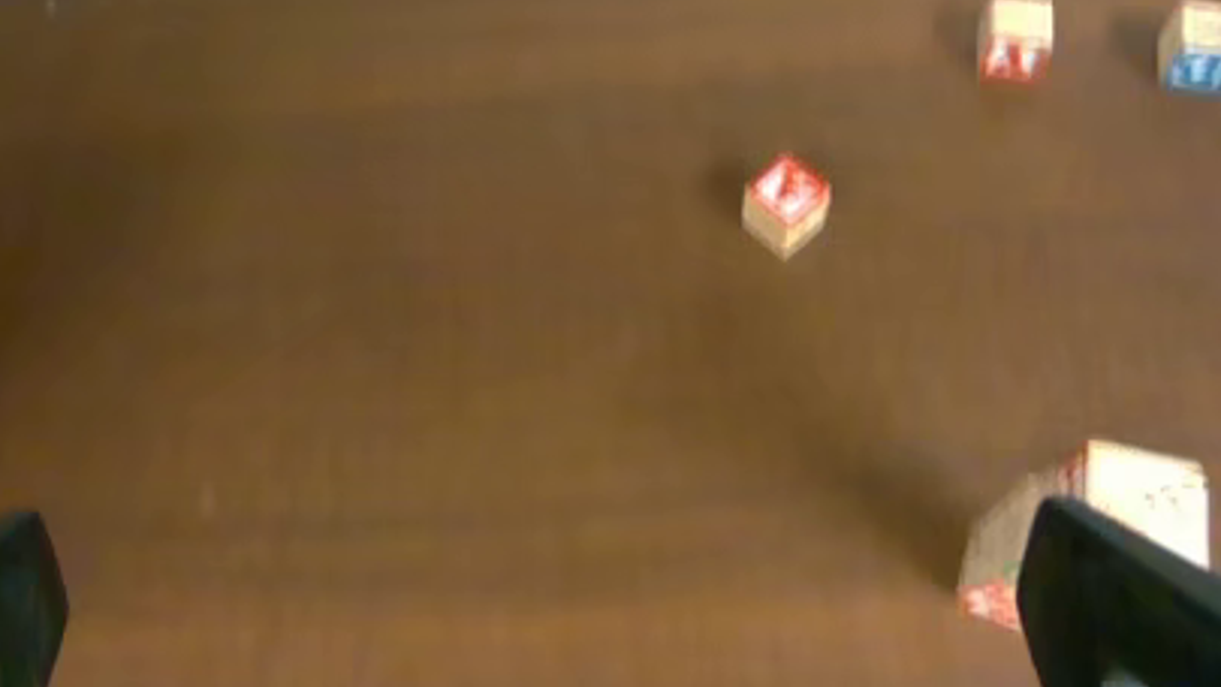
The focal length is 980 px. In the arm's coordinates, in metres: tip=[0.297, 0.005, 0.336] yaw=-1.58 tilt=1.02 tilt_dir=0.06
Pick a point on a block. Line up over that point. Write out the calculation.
Block: pixel (782, 209)
Going straight down, the gripper lands: below the image
Offset right in the image ≈ 0.080 m
Offset up in the image ≈ 0.231 m
Image right, in the arm's axes = (cos(yaw), sin(yaw)) = (cos(-1.58), sin(-1.58)) = (-0.009, -1.000)
Image up, in the arm's axes = (-sin(yaw), cos(yaw)) = (1.000, -0.009)
Move = offset right × image right + offset up × image up = 0.080 × (-0.009, -1.000) + 0.231 × (1.000, -0.009) = (0.230, -0.082) m
Goal = tip + move = (0.297, 0.005) + (0.230, -0.082) = (0.527, -0.077) m
Length of the move = √(0.230² + (-0.082)²) = 0.244 m
Lined up to begin with (within 0.02 m)? 0.244 ≥ 0.02, so no
